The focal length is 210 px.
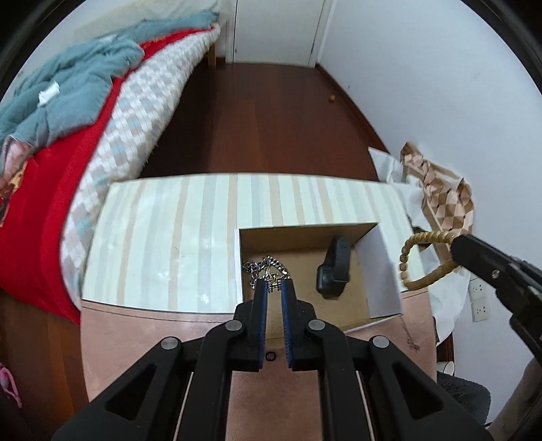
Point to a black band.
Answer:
(335, 268)

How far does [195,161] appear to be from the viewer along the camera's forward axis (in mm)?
907

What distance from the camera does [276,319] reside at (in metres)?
0.242

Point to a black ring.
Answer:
(271, 356)

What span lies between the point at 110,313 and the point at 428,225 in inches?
37.32

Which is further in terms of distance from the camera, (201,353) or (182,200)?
(182,200)

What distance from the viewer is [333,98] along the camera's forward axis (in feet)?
4.412

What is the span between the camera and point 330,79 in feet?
4.967

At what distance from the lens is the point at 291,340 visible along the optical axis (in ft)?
0.244

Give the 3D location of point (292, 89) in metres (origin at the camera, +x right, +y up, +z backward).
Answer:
(0.157, 1.107, -1.365)

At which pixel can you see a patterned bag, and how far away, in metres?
[444, 200], 0.597 metres

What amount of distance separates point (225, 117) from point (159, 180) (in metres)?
0.983

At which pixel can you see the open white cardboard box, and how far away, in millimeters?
[383, 271], 231 millimeters

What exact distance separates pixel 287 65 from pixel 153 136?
78.33 inches

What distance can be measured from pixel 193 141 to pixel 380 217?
0.978 metres

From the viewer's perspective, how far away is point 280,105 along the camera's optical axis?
1219 millimetres

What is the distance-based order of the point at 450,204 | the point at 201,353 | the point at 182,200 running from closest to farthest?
the point at 201,353 → the point at 182,200 → the point at 450,204

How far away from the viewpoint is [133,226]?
0.877ft

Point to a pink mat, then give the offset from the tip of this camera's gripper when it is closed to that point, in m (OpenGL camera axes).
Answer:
[142,336], offset (-0.168, -0.102, -0.074)

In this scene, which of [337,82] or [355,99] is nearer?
[355,99]

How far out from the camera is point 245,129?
3.450 feet

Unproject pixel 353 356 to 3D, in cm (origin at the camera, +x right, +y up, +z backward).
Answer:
(3.1, -4.9, -6.5)

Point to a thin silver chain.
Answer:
(408, 334)
